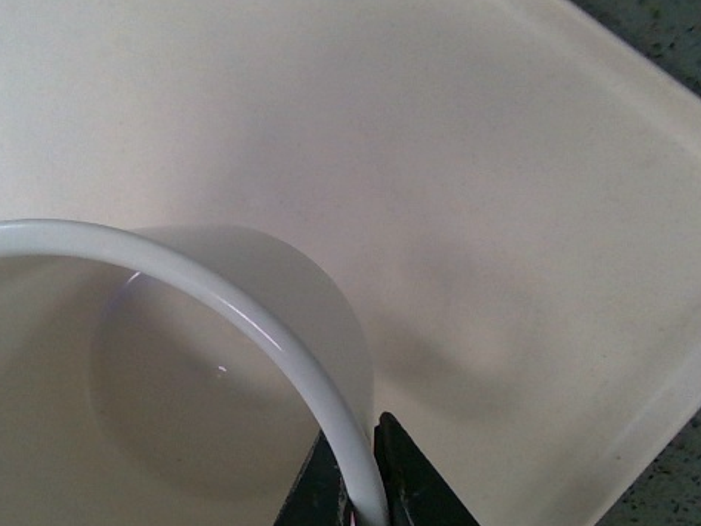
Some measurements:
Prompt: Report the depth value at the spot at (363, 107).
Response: about 20.4 cm

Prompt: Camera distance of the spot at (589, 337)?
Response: about 19.8 cm

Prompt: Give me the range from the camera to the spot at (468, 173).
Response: about 20.2 cm

